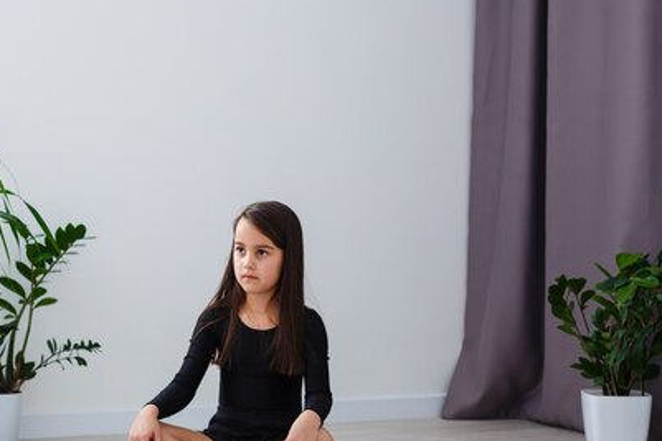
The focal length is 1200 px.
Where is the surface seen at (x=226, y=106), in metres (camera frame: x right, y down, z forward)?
(-0.30, -0.33, 3.49)

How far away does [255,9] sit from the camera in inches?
139

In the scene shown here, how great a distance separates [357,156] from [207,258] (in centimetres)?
59

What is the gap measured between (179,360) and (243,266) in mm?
1014

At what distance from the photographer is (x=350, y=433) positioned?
336 centimetres

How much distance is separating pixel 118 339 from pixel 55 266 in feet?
0.88

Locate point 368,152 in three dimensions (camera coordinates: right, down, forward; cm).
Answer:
(12, -21, 371)

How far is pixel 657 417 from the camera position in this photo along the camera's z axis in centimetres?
317

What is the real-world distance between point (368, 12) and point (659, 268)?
4.18ft

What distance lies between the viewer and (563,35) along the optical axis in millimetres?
3502

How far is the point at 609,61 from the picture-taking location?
3.36m

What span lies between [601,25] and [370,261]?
975mm

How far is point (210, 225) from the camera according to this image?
345 cm

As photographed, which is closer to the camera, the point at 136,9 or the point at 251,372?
the point at 251,372

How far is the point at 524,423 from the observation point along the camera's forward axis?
3.60 m

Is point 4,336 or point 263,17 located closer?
point 4,336

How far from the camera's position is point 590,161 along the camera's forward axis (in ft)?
11.2

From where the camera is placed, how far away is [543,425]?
11.7 feet

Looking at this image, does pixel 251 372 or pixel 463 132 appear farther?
pixel 463 132

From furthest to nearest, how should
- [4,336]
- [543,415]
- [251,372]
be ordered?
[543,415]
[4,336]
[251,372]

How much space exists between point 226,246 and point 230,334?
1015mm

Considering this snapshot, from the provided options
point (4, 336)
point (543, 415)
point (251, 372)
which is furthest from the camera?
point (543, 415)

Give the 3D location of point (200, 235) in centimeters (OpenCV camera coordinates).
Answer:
(-37, 4, 344)
